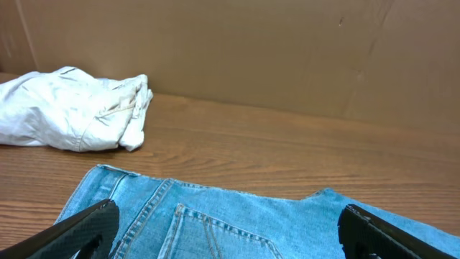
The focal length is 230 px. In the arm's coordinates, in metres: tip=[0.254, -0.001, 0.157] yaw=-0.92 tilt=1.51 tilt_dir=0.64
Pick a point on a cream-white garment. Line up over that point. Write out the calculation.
Cream-white garment: at (74, 111)
Where the gripper would land: below the image
Offset right in the image ~ -0.229 m
Offset up in the image ~ 0.264 m
Image right, in the arm's axes = (cos(yaw), sin(yaw)) = (cos(-0.92), sin(-0.92)) = (0.606, -0.796)
Image up, in the arm's axes = (-sin(yaw), cos(yaw)) = (0.796, 0.606)
Move = offset right * image right + offset up * image up = -0.229 * (0.606, -0.796) + 0.264 * (0.796, 0.606) = (0.071, 0.342) m
New position = tip + move = (0.254, -0.001) + (0.071, 0.342) = (0.325, 0.341) m
Length of the move = sqrt(0.071**2 + 0.342**2) = 0.349 m
Lined up before the move (within 0.02 m)? 0.349 >= 0.02, so no
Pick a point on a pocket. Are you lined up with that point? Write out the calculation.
Pocket: at (202, 237)
Where the gripper would land: below the image
Offset right in the image ~ -0.005 m
Offset up in the image ~ 0.097 m
Image right, in the arm's axes = (cos(yaw), sin(yaw)) = (cos(-0.92), sin(-0.92)) = (0.606, -0.796)
Image up, in the arm's axes = (-sin(yaw), cos(yaw)) = (0.796, 0.606)
Move = offset right * image right + offset up * image up = -0.005 * (0.606, -0.796) + 0.097 * (0.796, 0.606) = (0.074, 0.063) m
New position = tip + move = (0.254, -0.001) + (0.074, 0.063) = (0.328, 0.062) m
Length of the move = sqrt(0.074**2 + 0.063**2) = 0.097 m
Lined up (within 0.02 m)? 0.097 >= 0.02, so no
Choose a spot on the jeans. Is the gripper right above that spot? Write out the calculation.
Jeans: at (187, 220)
Where the gripper would land: below the image
Offset right in the image ~ -0.024 m
Offset up in the image ~ 0.119 m
Image right, in the arm's axes = (cos(yaw), sin(yaw)) = (cos(-0.92), sin(-0.92)) = (0.606, -0.796)
Image up, in the arm's axes = (-sin(yaw), cos(yaw)) = (0.796, 0.606)
Move = offset right * image right + offset up * image up = -0.024 * (0.606, -0.796) + 0.119 * (0.796, 0.606) = (0.080, 0.091) m
New position = tip + move = (0.254, -0.001) + (0.080, 0.091) = (0.334, 0.090) m
Length of the move = sqrt(0.080**2 + 0.091**2) = 0.121 m
Lined up (within 0.02 m)? 0.121 >= 0.02, so no
